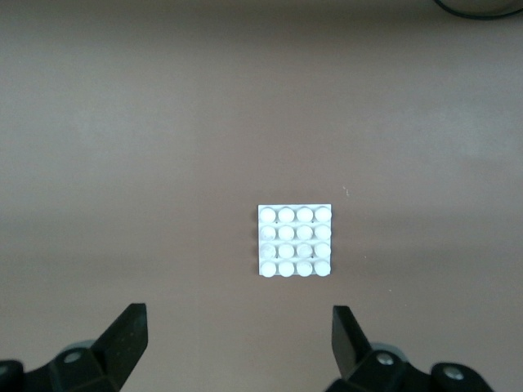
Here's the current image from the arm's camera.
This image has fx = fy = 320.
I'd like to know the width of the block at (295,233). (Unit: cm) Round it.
13cm.

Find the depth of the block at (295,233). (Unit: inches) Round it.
22in.

